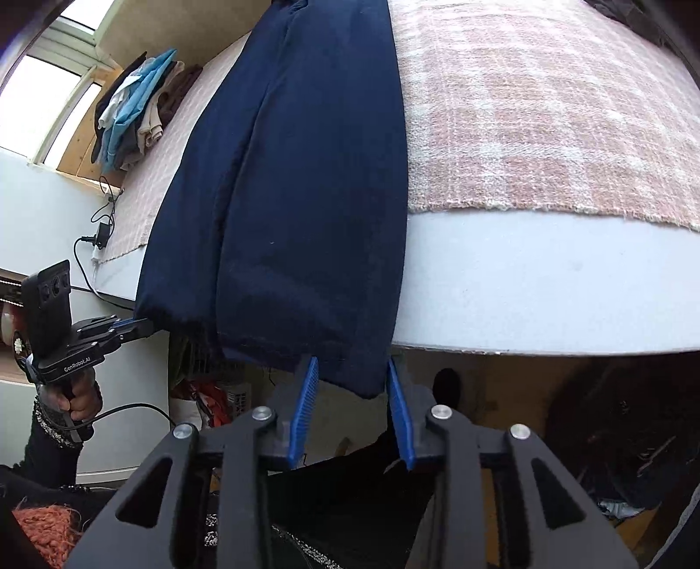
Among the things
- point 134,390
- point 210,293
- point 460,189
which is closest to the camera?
point 460,189

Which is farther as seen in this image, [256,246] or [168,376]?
[168,376]

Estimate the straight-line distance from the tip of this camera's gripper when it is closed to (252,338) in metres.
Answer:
0.06

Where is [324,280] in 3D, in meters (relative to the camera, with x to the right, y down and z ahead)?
(-0.013, -0.006, 0.140)

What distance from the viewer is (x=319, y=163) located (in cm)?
15.1

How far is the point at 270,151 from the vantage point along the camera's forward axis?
0.16 meters

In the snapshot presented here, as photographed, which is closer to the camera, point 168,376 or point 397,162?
point 397,162

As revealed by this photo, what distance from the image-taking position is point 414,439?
69 millimetres

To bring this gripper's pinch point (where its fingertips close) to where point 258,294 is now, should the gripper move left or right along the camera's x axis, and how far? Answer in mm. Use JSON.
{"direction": "left", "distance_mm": 53}

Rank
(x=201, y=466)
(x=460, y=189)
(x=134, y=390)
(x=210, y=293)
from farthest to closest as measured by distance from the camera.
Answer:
1. (x=134, y=390)
2. (x=210, y=293)
3. (x=460, y=189)
4. (x=201, y=466)

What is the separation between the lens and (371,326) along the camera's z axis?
0.13 meters

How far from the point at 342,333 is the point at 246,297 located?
6.2 cm

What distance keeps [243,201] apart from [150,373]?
2.612ft

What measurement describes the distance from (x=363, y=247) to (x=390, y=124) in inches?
3.14

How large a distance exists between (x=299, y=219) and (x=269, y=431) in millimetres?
115

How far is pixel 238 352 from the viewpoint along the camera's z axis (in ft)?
0.52

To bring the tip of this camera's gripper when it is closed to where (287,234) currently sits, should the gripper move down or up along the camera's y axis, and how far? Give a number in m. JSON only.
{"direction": "up", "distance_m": 0.070}

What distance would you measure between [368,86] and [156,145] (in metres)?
0.58

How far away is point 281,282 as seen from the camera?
147 mm

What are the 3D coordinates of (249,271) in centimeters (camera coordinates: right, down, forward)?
(-6.1, -1.2, 15.5)

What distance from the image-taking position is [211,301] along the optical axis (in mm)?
174

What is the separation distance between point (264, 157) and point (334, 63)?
0.10 meters

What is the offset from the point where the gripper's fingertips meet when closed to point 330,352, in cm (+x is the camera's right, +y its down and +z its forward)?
(-1.1, -0.6, 0.4)

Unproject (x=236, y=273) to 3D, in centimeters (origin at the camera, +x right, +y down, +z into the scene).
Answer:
(-7.0, -1.2, 15.7)

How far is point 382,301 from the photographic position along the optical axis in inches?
5.02

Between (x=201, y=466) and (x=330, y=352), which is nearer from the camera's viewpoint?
(x=201, y=466)

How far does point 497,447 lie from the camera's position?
6.1cm
